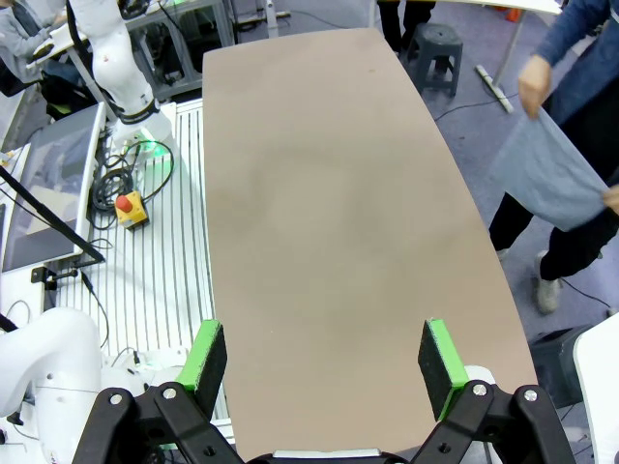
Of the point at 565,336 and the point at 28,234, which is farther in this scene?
the point at 565,336

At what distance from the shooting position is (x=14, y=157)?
98.9cm

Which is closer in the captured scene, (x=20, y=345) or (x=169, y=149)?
(x=20, y=345)

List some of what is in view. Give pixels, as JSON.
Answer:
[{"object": "towel", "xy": [551, 174]}]

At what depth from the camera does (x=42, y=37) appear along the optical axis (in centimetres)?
144.4

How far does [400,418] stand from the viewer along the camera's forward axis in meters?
0.564

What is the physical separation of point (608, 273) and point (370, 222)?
1.838 m

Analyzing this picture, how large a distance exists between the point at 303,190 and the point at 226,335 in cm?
35.0

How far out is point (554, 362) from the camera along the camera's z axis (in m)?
1.039

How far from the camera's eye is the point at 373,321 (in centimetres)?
64.4

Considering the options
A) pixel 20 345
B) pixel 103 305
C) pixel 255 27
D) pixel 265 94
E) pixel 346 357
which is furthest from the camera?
pixel 255 27

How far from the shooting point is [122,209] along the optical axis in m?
0.829

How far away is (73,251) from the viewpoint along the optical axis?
0.814 m

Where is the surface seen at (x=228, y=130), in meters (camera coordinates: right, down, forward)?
(-0.215, -0.288, 0.858)

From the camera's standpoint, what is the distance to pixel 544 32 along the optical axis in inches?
101.86

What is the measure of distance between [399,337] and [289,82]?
0.737 meters

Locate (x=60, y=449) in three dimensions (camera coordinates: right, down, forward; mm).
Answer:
(-332, 274, 315)

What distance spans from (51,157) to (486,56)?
297.5 centimetres
